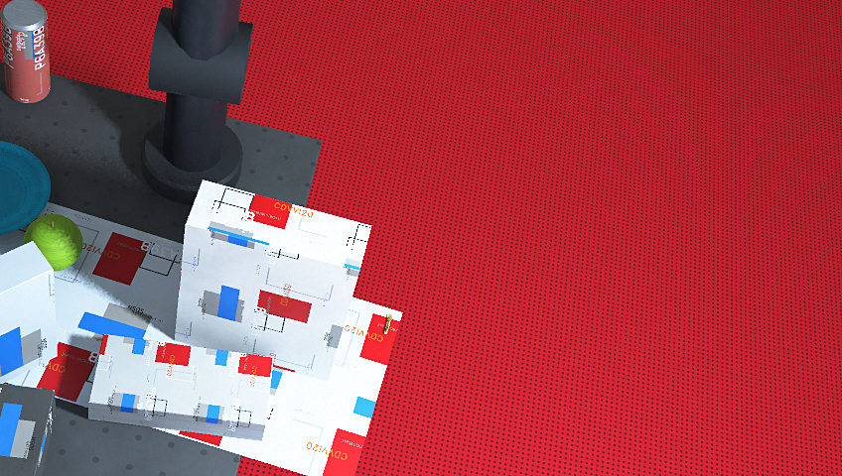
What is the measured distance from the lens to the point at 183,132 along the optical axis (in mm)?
1499

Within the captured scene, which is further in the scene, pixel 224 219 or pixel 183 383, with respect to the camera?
pixel 183 383

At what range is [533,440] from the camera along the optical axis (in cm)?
218.1

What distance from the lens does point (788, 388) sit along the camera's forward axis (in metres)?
2.350

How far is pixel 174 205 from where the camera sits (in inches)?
61.53

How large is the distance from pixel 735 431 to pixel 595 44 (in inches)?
36.48

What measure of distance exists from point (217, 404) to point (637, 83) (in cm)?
159.7

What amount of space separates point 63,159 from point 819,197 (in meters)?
1.644

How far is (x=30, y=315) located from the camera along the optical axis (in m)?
1.316

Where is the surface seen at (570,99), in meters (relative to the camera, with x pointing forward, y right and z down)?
(2.669, 0.306, -0.284)

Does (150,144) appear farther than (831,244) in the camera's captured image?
No

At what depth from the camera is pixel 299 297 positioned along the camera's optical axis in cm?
134.1

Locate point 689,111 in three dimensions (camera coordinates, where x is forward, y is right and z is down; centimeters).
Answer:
(271.8, 56.1, -26.4)

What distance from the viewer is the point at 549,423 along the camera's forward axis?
220.6 cm

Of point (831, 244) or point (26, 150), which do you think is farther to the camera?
point (831, 244)

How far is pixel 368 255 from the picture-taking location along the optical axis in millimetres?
2337

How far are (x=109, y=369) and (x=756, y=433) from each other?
1302mm

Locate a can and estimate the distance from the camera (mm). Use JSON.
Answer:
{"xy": [25, 50], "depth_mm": 1530}
